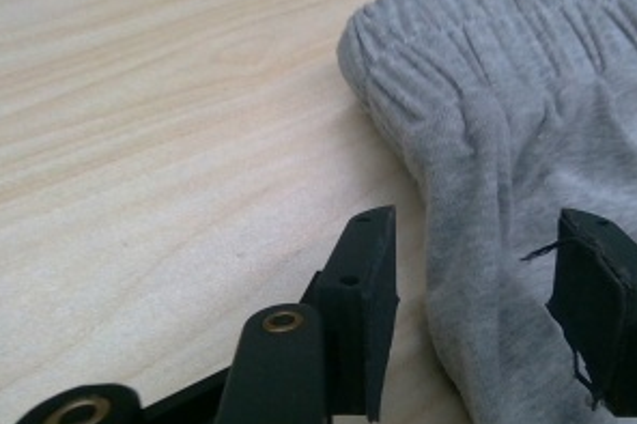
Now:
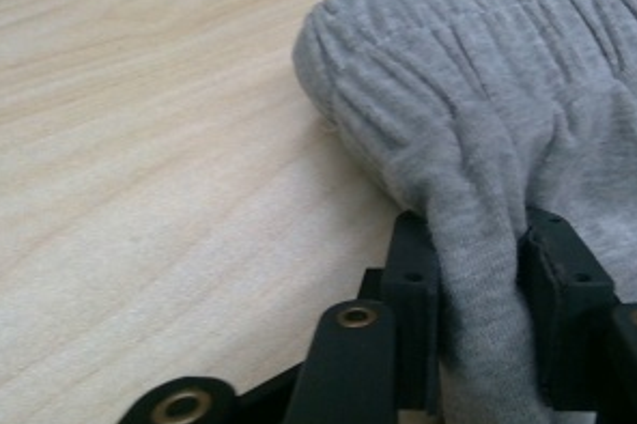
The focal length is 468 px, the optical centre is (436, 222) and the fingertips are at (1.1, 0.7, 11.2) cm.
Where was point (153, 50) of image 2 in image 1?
[253, 90]
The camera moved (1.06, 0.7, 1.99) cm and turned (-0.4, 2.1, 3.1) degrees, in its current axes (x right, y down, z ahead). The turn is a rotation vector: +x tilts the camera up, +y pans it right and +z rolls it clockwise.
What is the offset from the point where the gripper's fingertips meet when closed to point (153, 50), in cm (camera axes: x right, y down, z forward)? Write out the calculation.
Match in image 1: (253, 90)
Lens distortion: small
With the camera's turn undone = (253, 90) rotated by (0.4, -2.1, -3.1) degrees = (225, 95)
Parallax in x = 225 - 153 = 72 px
Pixels from centre = 225 - 436 = -211 px
Depth = (focal length · move right - pixels from centre · move ahead) / parallax = (468 · 1.06 - (-211) · 1.99) / 72 = (496.08 - (-419.89)) / 72 = 915.97 / 72 = 12.7 cm
Right of the camera = (x - centre x) · depth / focal length = (153 - 436) · 12.7 / 468 = -7.7 cm
Down from the camera = (y - centre y) · depth / focal length = (50 - 222) · 12.7 / 468 = -4.7 cm
From the fingertips = (right, down, depth) - fingertips = (-7.7, -4.7, 12.7) - (1.1, 0.7, 11.2) = (-8.8, -5.4, 1.5) cm
Would the fingertips close on that exact spot? no
